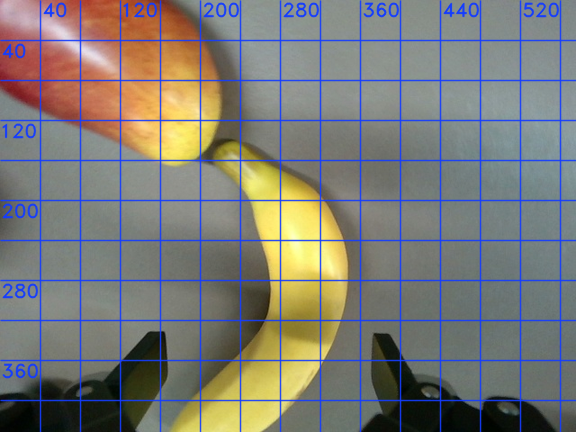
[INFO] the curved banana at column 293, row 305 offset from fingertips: right by 1.2 cm / up by 2.3 cm / back by 0.2 cm
